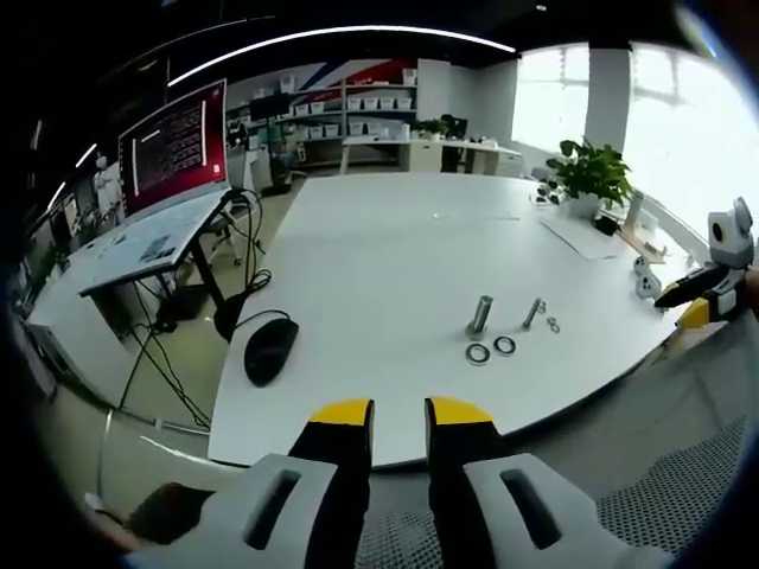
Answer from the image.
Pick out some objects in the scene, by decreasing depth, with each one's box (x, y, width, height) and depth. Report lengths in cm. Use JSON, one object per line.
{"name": "white storage bin", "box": [368, 122, 14, 13], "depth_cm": 426.2}
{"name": "white storage bin", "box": [349, 122, 15, 14], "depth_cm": 421.8}
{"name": "white storage bin", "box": [380, 97, 15, 13], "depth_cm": 394.0}
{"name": "white storage bin", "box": [347, 97, 15, 13], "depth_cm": 386.6}
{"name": "white storage bin", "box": [402, 69, 15, 18], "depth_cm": 361.0}
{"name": "white paper sheet", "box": [541, 217, 84, 44], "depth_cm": 63.5}
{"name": "black computer mouse", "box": [244, 318, 55, 70], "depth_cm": 29.4}

